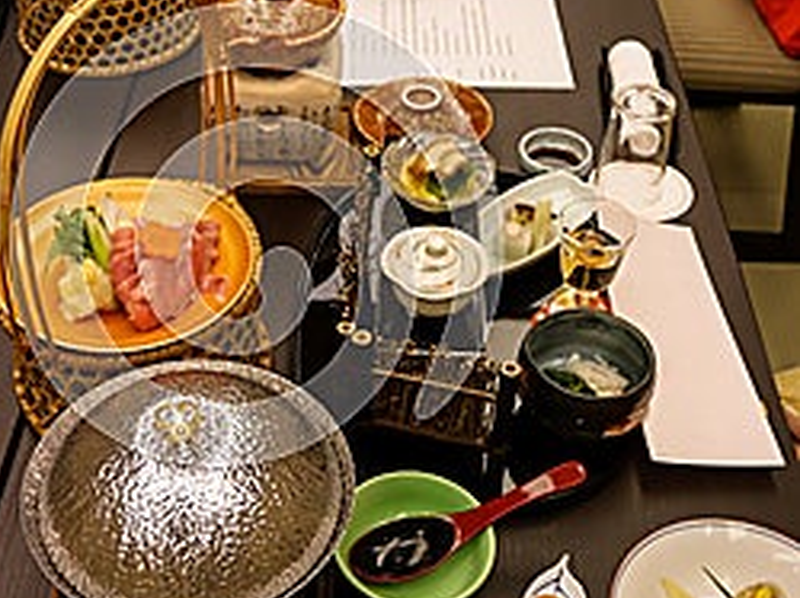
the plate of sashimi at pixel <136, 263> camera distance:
4.5 feet
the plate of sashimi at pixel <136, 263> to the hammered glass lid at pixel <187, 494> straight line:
0.7 feet
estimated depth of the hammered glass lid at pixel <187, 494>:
4.0 feet
